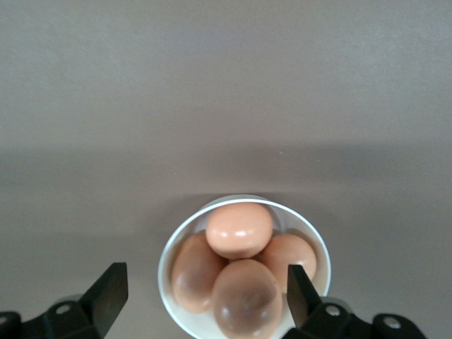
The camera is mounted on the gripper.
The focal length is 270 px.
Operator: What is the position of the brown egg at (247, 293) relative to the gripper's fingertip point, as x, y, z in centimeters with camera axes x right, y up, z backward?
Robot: (2.3, -1.3, 0.3)
